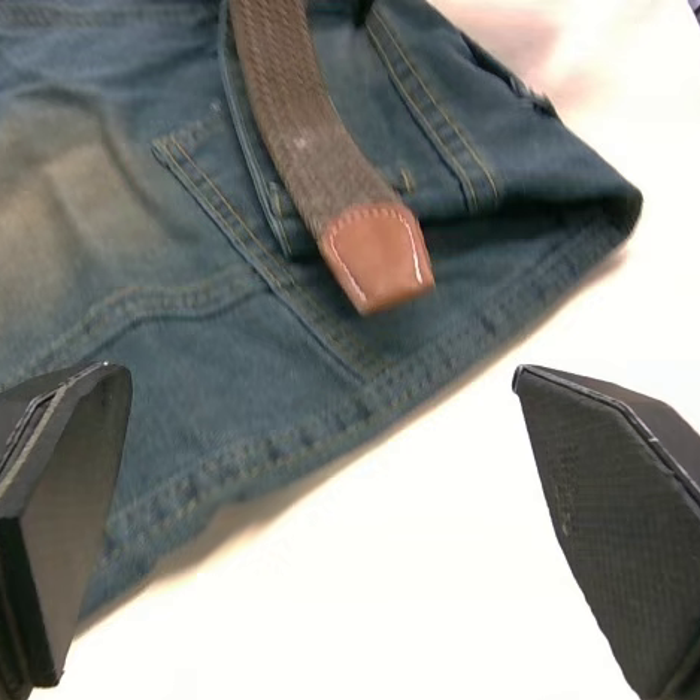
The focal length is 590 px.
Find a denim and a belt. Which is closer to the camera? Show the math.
Denim: at (48, 187), depth ≈ 28.0 cm
Belt: at (327, 178), depth ≈ 22.9 cm
Compare the depths: 22.9 < 28.0
Closer: belt
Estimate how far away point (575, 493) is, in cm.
8.5
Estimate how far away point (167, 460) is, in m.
0.195
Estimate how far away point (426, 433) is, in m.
0.204
